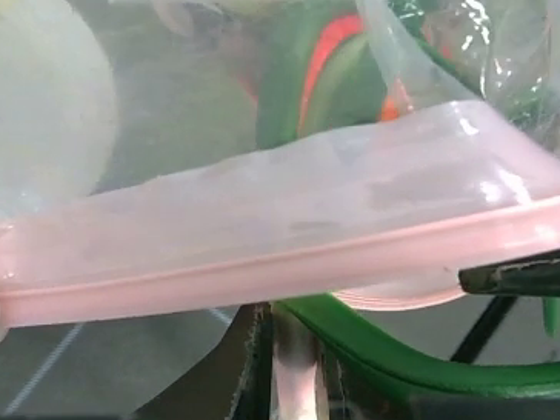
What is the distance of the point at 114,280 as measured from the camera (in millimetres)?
84

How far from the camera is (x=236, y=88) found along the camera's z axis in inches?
4.36

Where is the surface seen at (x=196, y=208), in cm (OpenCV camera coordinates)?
(-1.1, 0.0, 8.1)

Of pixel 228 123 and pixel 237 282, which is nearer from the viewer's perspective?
pixel 237 282

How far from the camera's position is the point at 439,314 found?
340 millimetres

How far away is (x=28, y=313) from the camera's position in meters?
0.089

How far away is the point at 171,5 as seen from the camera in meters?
0.111

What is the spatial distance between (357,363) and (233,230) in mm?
33

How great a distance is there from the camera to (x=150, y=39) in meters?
0.111

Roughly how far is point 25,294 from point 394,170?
5.6cm

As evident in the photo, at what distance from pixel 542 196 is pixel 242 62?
0.201 ft

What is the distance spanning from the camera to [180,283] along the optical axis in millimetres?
81

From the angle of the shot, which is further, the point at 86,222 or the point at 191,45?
the point at 191,45

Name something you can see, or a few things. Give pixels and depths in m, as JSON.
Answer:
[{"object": "zipper", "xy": [277, 263], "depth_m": 0.076}, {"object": "zip-top bag", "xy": [200, 91], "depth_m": 0.110}]

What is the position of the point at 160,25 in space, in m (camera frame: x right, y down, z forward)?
(-0.021, -0.033, 0.111)

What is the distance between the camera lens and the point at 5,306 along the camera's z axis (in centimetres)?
8.9

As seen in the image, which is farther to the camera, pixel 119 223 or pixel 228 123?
pixel 228 123
